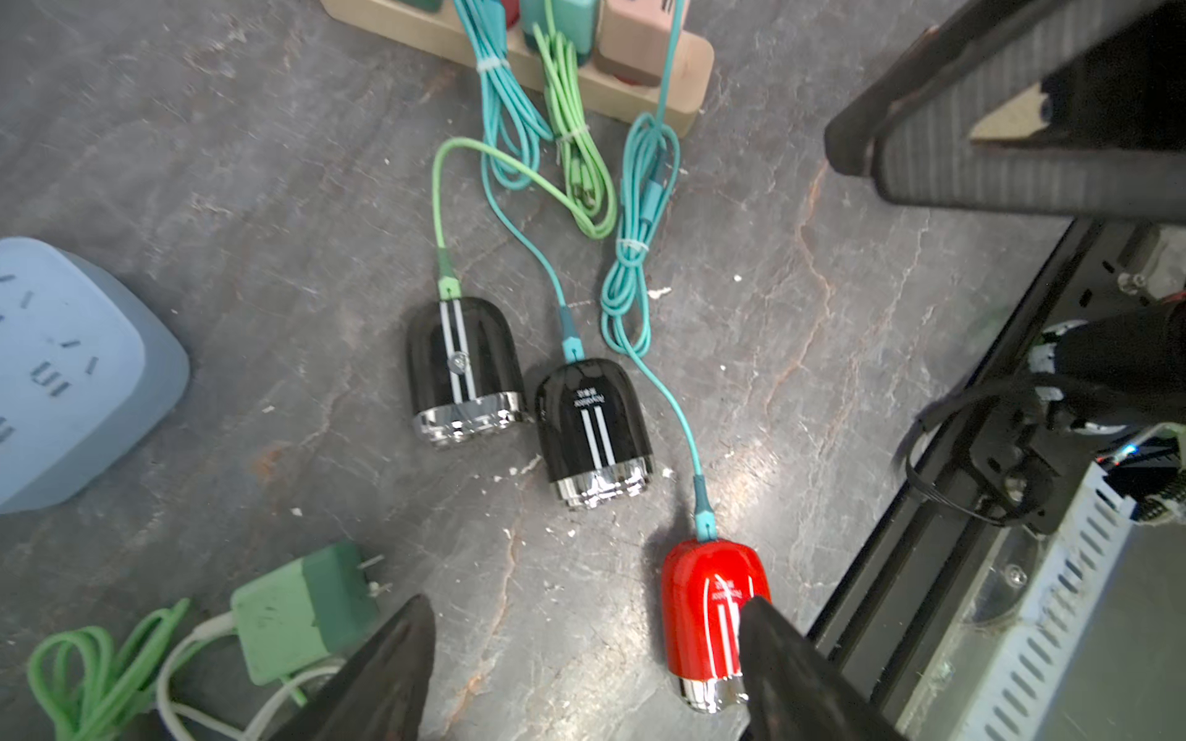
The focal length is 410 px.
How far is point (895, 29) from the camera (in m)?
0.33
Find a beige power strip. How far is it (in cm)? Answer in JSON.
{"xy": [430, 32], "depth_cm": 25.4}
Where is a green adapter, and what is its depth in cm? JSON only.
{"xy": [306, 611], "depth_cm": 18.0}
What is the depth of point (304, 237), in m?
0.24
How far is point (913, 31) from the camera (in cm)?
33.5
